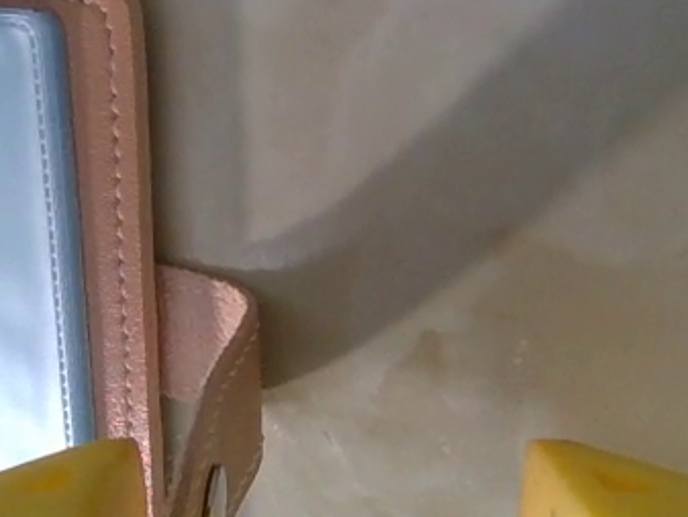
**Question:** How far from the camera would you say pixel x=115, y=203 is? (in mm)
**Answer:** 111 mm

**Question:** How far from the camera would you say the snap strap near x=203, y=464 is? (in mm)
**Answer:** 96 mm

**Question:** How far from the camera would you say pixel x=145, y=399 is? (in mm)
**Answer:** 123 mm

